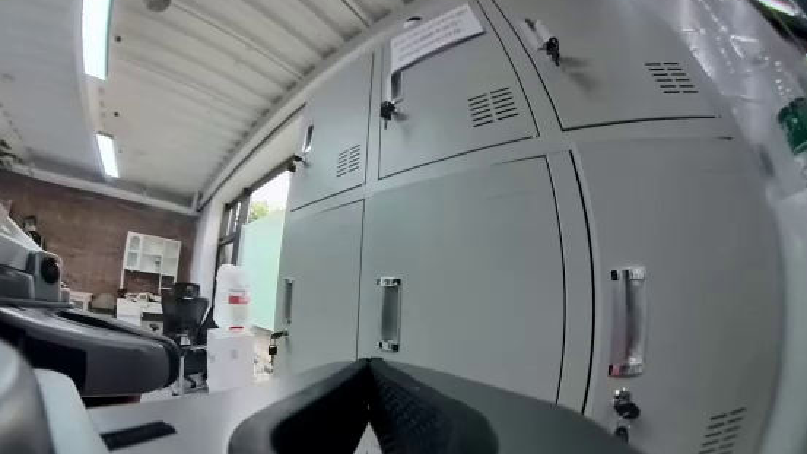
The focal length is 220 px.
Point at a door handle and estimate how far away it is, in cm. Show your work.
Location: (387, 316)
Endpoints: (389, 278), (391, 351)
Apparent size = sqrt((391 - 389)**2 + (351 - 278)**2) = 73 px
True size ~ 10.9 cm
Depth = focal length * true size / apparent size = 220 * 10.9 / 73 = 32.8 cm
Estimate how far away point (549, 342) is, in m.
0.189
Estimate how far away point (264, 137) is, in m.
1.956
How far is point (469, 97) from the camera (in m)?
0.297
